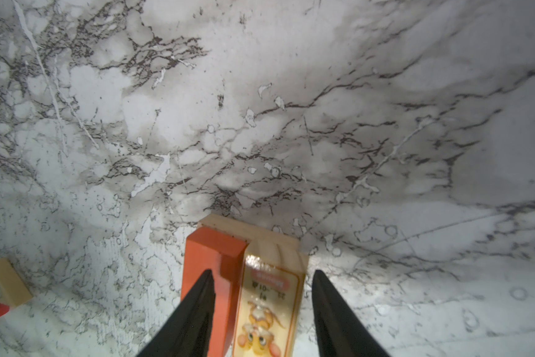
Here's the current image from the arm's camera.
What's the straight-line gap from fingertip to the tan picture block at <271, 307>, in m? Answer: Close to 0.012 m.
